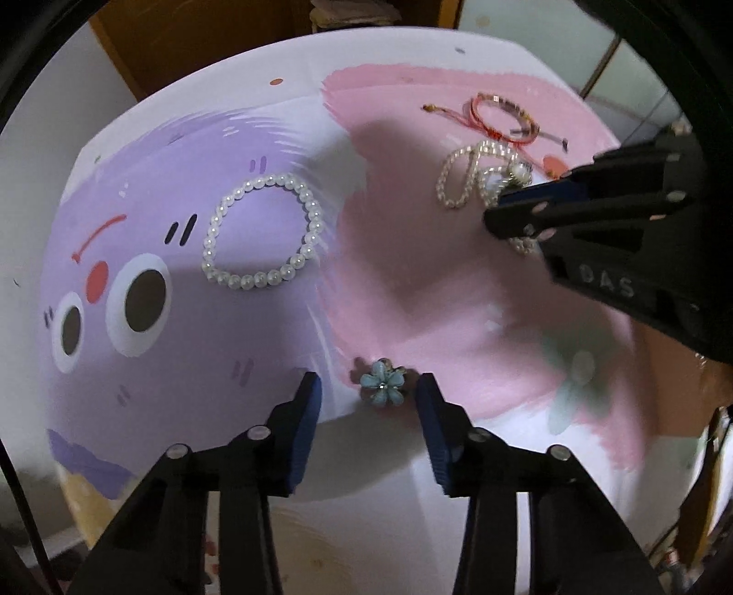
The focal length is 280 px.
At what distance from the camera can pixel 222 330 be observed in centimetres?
13.4

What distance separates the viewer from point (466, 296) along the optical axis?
138 mm

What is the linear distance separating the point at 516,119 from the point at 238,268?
247 millimetres

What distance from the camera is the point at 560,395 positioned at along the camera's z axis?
126 millimetres

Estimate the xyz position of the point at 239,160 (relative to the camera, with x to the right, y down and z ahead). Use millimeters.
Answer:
(-85, -102, 159)

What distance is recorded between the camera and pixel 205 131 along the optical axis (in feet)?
0.554

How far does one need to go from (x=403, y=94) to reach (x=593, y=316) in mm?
216

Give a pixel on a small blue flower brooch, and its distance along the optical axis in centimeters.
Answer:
[383,382], 12.6 centimeters

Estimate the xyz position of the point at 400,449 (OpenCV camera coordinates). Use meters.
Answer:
(0.017, 0.066, 0.121)

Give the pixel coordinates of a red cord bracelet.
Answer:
[522,115]

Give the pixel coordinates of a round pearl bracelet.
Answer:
[314, 215]

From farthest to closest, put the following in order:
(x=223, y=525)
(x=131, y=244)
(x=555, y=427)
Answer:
(x=131, y=244) → (x=555, y=427) → (x=223, y=525)

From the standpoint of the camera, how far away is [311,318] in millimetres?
135

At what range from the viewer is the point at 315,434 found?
0.404 feet

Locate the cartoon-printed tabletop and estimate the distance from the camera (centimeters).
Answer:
[412,284], 14.0 centimeters

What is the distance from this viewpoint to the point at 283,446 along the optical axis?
7.0cm

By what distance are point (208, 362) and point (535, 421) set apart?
17.7cm

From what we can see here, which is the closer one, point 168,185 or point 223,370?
point 223,370

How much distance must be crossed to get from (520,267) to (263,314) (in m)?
0.143

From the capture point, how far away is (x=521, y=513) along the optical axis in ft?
0.368

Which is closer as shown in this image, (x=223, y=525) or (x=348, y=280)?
(x=223, y=525)
